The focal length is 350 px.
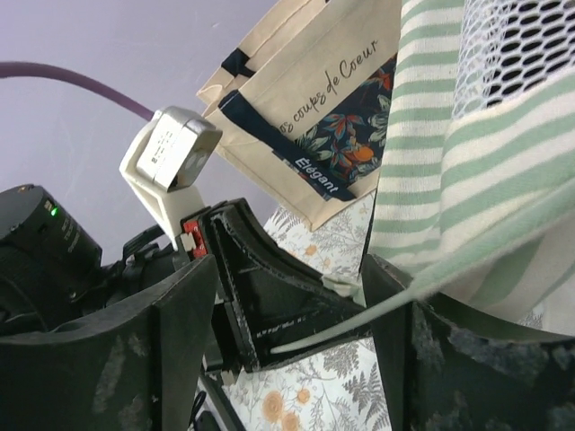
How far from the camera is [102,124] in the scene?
1.812 feet

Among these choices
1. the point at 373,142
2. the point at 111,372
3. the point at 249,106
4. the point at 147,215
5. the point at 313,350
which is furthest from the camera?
the point at 147,215

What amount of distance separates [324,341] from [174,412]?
12.4cm

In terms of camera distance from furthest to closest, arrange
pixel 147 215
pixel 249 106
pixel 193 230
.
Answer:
1. pixel 147 215
2. pixel 249 106
3. pixel 193 230

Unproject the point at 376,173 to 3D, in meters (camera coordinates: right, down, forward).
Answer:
(0.133, -0.071, 0.547)

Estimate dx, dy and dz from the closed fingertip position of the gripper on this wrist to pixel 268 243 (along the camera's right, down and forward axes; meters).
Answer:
(-0.013, -0.004, 0.076)

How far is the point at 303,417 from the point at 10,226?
416 millimetres

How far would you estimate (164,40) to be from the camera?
56.0cm

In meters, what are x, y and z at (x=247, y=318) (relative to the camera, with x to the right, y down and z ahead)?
(-0.025, 0.056, 0.200)

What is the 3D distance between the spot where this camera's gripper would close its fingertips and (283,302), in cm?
6.6

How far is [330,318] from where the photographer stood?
21.0cm

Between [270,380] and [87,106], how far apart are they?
19.67 inches

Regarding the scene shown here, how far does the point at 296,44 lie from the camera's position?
1.298 ft

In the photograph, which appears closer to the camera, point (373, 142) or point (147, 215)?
point (373, 142)

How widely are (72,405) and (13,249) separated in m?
0.14

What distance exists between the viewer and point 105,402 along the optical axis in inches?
2.58

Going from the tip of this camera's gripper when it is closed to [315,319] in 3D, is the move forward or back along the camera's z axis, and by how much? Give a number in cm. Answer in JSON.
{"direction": "forward", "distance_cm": 6.0}

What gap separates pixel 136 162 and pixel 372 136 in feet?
1.23

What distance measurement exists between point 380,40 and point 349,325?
345 mm

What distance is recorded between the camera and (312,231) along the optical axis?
608mm

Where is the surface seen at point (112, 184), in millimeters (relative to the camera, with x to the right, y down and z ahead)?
(-299, -59, 587)

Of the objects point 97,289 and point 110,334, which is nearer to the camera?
point 110,334

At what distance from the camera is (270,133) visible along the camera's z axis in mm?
467

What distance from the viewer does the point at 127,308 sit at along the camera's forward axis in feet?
0.29

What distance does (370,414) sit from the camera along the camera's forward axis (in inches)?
15.84

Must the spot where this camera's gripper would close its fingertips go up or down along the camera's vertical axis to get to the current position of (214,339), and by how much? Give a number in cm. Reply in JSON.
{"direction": "down", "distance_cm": 4.7}
